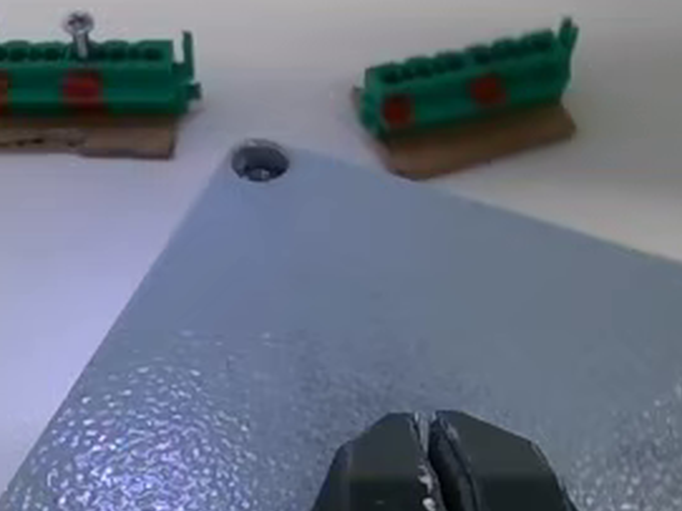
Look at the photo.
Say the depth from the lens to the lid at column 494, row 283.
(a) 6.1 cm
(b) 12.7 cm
(b)
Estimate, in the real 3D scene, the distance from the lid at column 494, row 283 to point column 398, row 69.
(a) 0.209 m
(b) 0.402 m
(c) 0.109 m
(c)
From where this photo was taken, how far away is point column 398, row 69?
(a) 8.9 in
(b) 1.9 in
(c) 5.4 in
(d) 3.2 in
(a)
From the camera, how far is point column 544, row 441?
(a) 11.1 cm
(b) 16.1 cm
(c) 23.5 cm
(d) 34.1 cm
(a)
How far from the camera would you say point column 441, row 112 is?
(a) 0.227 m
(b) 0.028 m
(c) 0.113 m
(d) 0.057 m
(a)
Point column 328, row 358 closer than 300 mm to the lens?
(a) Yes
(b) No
(a)
